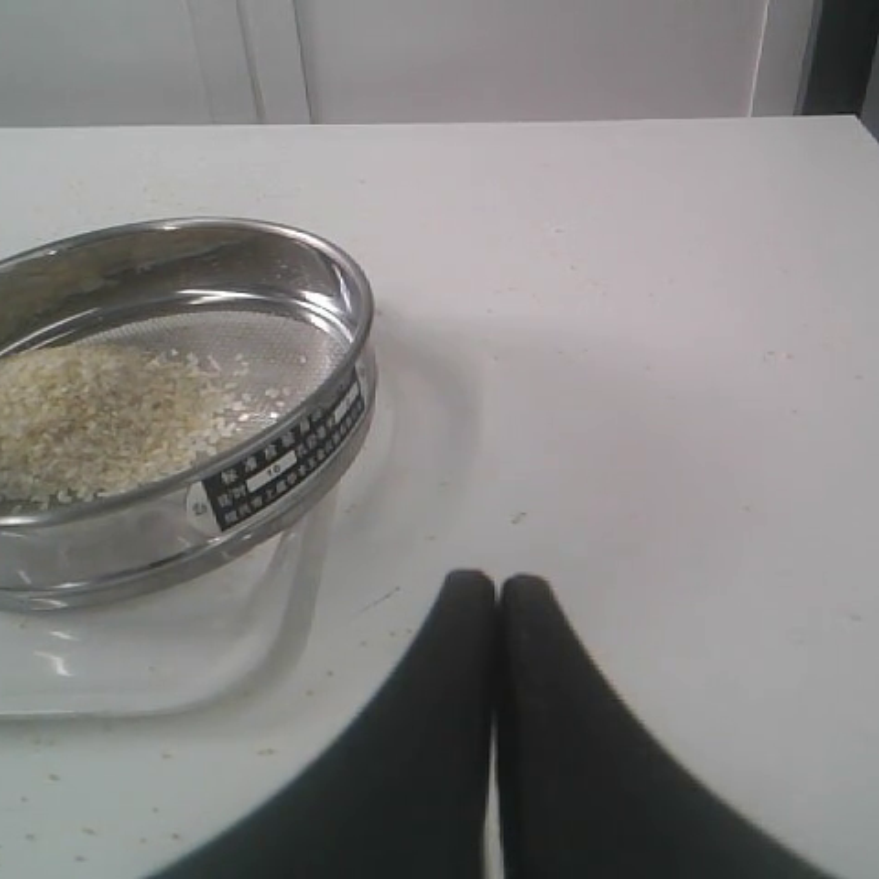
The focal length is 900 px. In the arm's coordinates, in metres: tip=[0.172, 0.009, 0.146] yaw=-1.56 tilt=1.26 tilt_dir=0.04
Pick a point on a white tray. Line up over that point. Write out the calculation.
White tray: at (118, 669)
Spot straight below the gripper: below the picture
Gap right in the picture ≈ -0.135 m
Gap up in the picture ≈ 0.109 m
Picture right, in the arm's axes = (cos(yaw), sin(yaw)) = (cos(-1.56), sin(-1.56)) = (0.011, -1.000)
Picture up, in the arm's axes = (-sin(yaw), cos(yaw)) = (1.000, 0.011)
Move = gap right × picture right + gap up × picture up = -0.135 × (0.011, -1.000) + 0.109 × (1.000, 0.011) = (0.108, 0.136) m
Target = tip + move = (0.172, 0.009) + (0.108, 0.136) = (0.280, 0.145) m
Length of the move = √(0.108² + 0.136²) = 0.174 m
Lined up before the move (within 0.02 m)? 0.174 ≥ 0.02, so no
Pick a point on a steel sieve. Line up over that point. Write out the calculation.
Steel sieve: at (264, 255)
Spot straight below the gripper: below the picture
Gap right in the picture ≈ -0.118 m
Gap up in the picture ≈ 0.314 m
Picture right, in the arm's axes = (cos(yaw), sin(yaw)) = (cos(-1.56), sin(-1.56)) = (0.011, -1.000)
Picture up, in the arm's axes = (-sin(yaw), cos(yaw)) = (1.000, 0.011)
Move = gap right × picture right + gap up × picture up = -0.118 × (0.011, -1.000) + 0.314 × (1.000, 0.011) = (0.313, 0.121) m
Target = tip + move = (0.172, 0.009) + (0.313, 0.121) = (0.485, 0.130) m
Length of the move = √(0.313² + 0.121²) = 0.336 m
Lined up before the move (within 0.02 m)? 0.336 ≥ 0.02, so no
